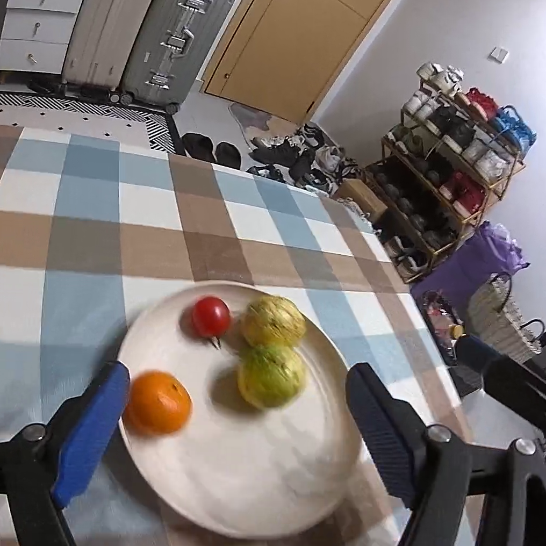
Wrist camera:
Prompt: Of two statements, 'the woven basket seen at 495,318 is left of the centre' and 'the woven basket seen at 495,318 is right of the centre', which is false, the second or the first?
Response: The first

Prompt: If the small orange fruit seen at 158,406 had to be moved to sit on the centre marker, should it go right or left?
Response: Right

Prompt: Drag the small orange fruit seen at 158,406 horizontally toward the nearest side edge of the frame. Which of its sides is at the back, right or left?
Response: Right

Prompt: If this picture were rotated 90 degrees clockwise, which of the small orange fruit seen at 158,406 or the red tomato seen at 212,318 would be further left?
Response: The small orange fruit

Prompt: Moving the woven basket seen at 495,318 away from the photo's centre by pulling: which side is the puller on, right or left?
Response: Right

